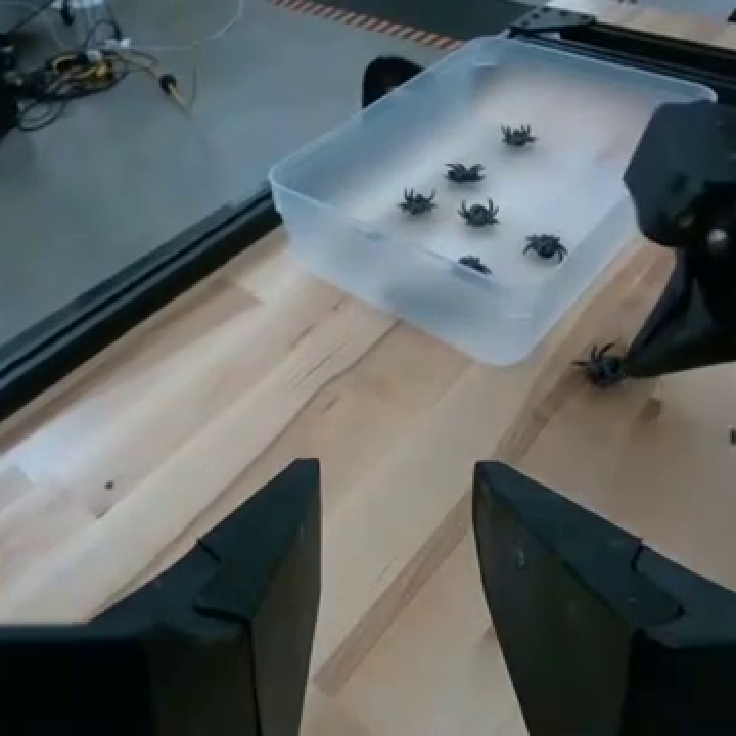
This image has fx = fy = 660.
how far to strafe and how far to raise or lower to aim at the small black plastic spider @ column 418, row 203
In centimetres, please. Count right and up as positive.
+4.4, +0.9
Along the approach direction, how far must the gripper still advance to reach the small black plastic spider @ column 418, row 203? In centimetres, please.
38.6
